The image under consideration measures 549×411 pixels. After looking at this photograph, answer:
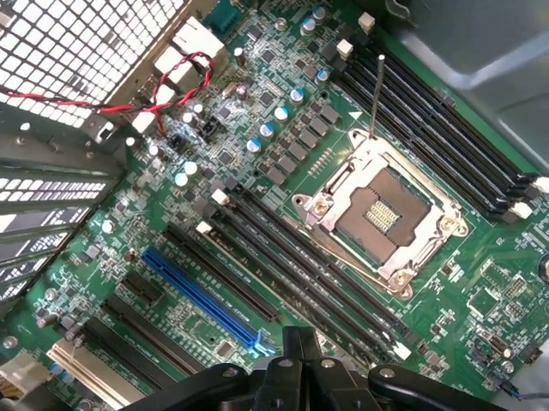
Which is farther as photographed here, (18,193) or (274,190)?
(274,190)

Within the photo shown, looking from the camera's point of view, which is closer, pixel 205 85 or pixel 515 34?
pixel 515 34

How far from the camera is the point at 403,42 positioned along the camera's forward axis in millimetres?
215

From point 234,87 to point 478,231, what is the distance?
185 millimetres

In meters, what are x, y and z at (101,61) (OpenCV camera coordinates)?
(-0.079, -0.068, 0.154)

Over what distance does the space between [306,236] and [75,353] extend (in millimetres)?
163

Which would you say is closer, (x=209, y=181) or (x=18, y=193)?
(x=18, y=193)

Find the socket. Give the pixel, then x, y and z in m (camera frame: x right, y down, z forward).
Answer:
(377, 210), at (0.068, 0.000, 0.220)

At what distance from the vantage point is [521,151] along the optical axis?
21.7 centimetres

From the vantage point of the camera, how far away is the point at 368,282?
0.222 meters

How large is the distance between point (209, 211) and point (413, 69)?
157 mm

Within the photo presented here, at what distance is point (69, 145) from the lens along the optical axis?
0.583 feet

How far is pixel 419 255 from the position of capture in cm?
21.9

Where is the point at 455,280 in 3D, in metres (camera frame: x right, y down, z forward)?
(0.121, 0.048, 0.224)

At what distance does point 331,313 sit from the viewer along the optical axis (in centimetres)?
22.1

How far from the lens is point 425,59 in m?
0.215

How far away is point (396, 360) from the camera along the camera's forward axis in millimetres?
217
